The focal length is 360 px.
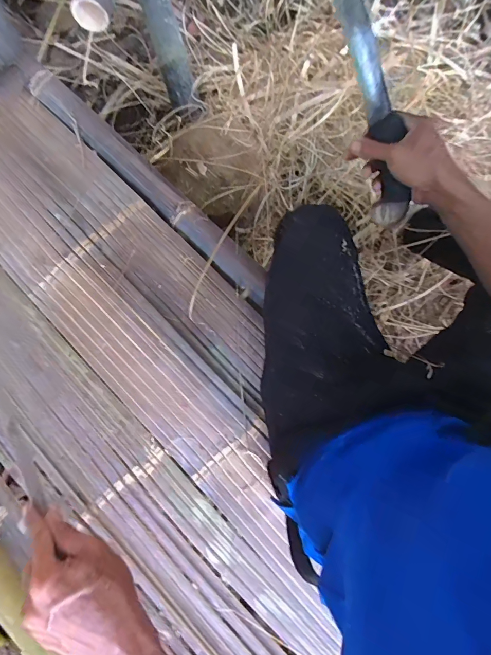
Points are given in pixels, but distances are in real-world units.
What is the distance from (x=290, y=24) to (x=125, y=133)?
0.601 metres

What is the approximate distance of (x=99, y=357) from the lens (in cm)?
61.7

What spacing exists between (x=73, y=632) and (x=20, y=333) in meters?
0.468

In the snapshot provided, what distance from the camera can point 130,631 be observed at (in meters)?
0.318

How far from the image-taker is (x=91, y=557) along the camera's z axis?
1.125 feet

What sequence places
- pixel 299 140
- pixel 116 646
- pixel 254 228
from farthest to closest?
pixel 254 228 → pixel 299 140 → pixel 116 646

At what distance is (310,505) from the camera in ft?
1.532

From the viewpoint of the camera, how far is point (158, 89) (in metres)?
1.000

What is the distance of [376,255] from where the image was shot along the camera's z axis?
100.1 centimetres

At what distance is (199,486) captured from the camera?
0.611m

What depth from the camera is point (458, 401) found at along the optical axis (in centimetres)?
51.3

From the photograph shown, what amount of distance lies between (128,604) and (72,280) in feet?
1.608

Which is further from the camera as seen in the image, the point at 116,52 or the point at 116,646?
the point at 116,52

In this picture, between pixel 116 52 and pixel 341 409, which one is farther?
pixel 116 52

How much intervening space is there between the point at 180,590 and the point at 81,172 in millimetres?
736

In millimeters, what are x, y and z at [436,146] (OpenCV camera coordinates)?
(230, -221, 447)

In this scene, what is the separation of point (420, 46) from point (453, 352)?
935 millimetres

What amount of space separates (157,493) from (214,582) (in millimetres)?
159

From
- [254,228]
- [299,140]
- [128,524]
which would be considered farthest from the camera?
[254,228]

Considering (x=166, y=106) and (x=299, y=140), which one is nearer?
(x=299, y=140)

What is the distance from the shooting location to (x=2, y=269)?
2.058 feet

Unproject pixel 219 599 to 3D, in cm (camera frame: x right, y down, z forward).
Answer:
(-4.3, 41.5, 58.9)

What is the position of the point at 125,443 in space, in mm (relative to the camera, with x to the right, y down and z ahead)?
(-202, 192, 607)
